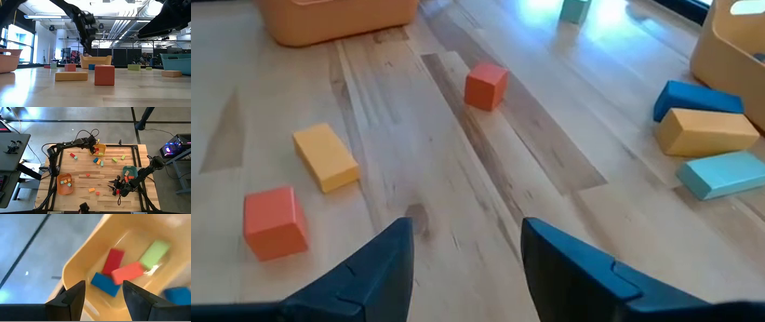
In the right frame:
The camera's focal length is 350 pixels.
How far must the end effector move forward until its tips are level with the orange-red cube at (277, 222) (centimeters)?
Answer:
8.3 cm
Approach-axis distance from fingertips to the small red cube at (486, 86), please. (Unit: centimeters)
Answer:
22.7 cm
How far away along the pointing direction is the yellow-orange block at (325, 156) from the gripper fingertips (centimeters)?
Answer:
15.3 cm
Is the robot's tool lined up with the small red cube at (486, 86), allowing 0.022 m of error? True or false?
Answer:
False
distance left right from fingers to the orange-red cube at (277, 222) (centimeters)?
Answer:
Left by 10.4 cm
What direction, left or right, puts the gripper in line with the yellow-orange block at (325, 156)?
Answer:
Left
